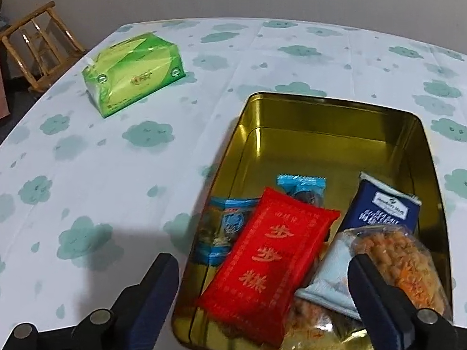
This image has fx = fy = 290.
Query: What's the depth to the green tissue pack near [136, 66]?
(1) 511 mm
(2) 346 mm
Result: 2
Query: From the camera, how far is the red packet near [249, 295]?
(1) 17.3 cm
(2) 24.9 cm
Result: 1
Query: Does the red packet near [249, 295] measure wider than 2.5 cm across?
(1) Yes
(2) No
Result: 1
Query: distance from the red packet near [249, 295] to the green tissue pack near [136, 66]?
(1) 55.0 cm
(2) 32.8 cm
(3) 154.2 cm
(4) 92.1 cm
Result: 2
